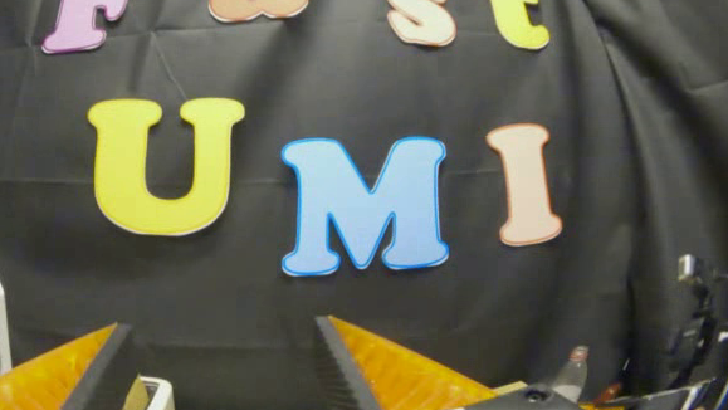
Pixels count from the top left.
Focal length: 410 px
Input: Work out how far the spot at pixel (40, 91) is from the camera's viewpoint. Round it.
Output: 70 cm
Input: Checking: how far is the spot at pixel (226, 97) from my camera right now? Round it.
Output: 82 cm
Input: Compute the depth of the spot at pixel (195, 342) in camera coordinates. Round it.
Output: 79 cm
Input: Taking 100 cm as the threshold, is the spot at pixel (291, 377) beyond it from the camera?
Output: no
